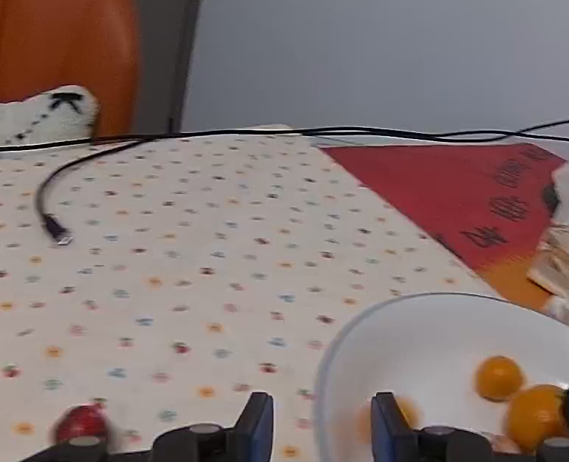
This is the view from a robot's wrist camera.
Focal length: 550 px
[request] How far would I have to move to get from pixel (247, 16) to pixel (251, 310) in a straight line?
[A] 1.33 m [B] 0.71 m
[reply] A
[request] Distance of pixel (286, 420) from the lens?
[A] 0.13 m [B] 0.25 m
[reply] B
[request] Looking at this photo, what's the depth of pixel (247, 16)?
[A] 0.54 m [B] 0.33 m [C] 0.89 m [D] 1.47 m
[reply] D
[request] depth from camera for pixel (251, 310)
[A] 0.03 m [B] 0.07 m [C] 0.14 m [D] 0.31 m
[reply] D
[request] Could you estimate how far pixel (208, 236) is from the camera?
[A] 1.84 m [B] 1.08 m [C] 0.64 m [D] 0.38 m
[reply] D
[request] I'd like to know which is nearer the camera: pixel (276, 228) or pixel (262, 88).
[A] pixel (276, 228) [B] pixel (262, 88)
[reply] A
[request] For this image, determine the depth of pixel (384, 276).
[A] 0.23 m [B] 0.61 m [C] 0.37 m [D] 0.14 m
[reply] C
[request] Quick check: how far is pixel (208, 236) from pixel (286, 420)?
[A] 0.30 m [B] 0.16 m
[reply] B
